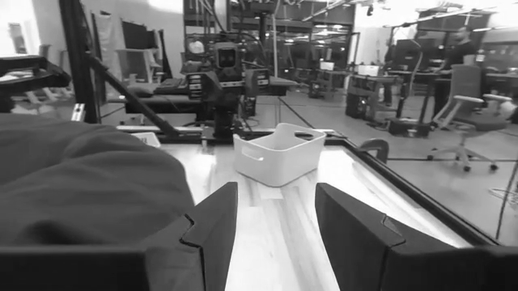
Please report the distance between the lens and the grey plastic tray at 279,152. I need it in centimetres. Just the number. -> 48
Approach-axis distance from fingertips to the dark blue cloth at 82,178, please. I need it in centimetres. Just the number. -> 2
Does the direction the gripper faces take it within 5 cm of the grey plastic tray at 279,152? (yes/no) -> No
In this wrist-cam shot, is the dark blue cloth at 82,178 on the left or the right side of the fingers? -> left
